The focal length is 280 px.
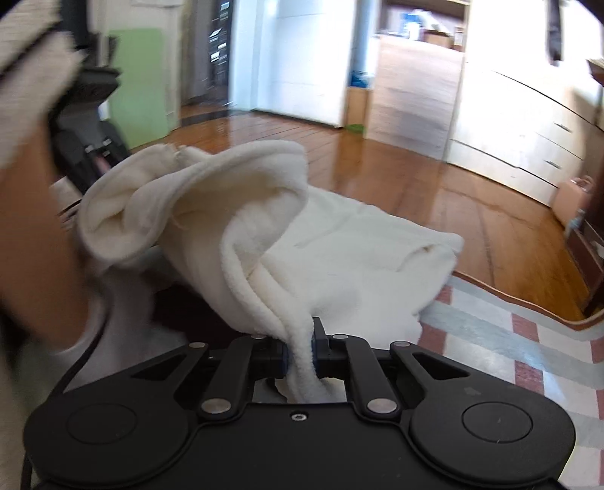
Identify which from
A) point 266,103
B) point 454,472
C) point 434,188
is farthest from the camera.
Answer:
point 266,103

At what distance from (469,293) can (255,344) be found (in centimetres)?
47.8

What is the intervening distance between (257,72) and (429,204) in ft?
5.32

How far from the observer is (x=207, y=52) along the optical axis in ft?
6.75

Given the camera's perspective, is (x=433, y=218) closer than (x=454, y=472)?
No

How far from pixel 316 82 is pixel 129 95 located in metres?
1.04

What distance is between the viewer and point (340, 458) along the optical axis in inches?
1.67

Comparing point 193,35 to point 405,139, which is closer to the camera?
point 405,139

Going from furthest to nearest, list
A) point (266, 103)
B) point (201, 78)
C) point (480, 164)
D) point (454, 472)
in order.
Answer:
point (201, 78)
point (266, 103)
point (480, 164)
point (454, 472)

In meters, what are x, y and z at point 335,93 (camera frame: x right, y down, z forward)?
(0.213, -0.965, 1.379)

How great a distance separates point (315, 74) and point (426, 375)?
1.75 meters

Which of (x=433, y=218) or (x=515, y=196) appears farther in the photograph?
(x=515, y=196)

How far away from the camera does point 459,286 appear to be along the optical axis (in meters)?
0.46

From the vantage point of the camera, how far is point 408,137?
123.5 centimetres

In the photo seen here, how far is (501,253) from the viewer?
0.58m

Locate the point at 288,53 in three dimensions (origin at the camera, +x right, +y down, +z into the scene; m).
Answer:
(-0.064, -1.332, 1.420)

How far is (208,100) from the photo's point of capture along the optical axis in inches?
89.86

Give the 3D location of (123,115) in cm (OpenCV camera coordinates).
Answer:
(-79.0, -66.8, 96.2)

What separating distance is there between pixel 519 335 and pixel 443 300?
0.531 ft

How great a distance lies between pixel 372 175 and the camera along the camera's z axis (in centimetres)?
87.3

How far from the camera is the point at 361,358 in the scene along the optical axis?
3.20 inches

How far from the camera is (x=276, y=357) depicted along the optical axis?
94 mm

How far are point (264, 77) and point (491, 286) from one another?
1.86 meters
